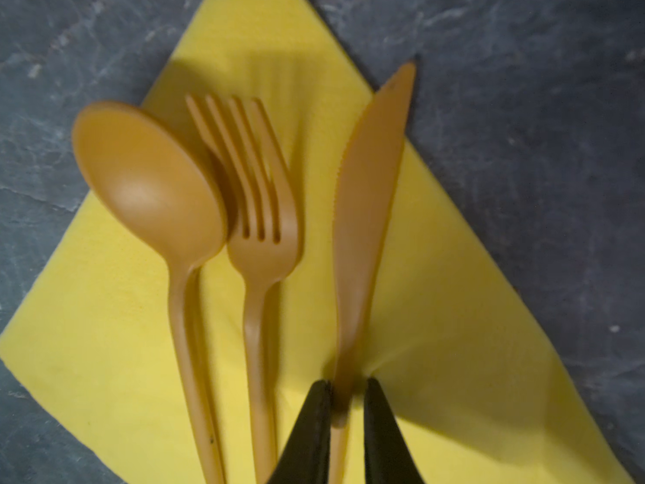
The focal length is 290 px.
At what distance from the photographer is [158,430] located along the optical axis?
0.446ft

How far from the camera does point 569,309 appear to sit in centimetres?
7.0

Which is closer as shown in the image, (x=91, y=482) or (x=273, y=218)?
(x=273, y=218)

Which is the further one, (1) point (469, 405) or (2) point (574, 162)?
(1) point (469, 405)

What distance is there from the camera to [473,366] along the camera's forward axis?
81 mm

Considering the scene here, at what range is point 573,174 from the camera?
0.06 metres

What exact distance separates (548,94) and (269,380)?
0.360 feet

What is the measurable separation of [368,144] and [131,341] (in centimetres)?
11.6

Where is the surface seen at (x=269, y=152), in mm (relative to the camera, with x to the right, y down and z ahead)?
(-13, -21, 74)

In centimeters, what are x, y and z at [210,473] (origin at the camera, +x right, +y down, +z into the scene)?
(-4.6, 9.1, 12.9)

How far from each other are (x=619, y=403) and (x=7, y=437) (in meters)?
0.29

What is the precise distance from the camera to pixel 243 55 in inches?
2.86

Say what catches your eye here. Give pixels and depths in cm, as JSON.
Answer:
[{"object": "smooth serrated knife", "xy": [365, 221], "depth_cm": 7.4}]

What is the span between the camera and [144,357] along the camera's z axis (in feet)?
0.40

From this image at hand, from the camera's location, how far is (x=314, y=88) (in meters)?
0.07

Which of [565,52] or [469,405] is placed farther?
[469,405]

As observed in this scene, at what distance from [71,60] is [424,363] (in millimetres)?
134

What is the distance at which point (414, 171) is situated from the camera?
69mm
